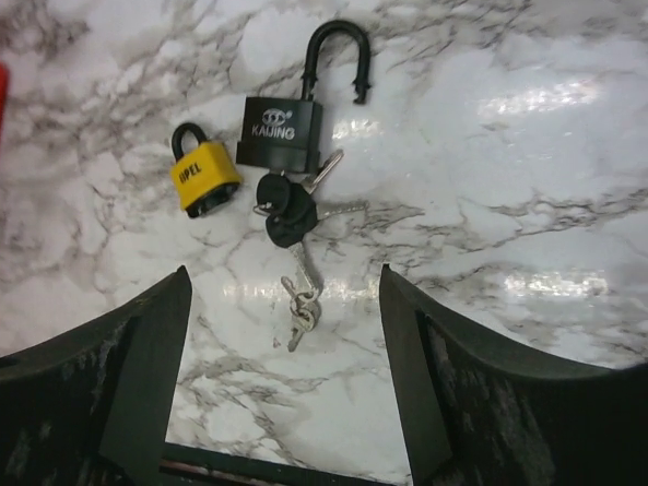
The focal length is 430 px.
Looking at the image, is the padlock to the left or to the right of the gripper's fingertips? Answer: Left.
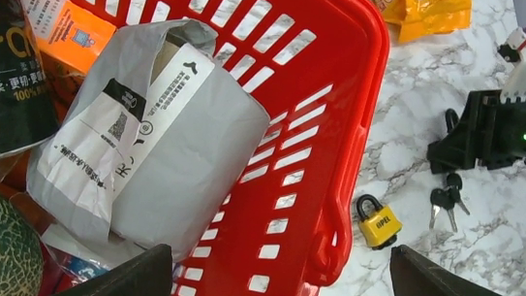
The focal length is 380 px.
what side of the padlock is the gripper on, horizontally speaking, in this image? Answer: Left.
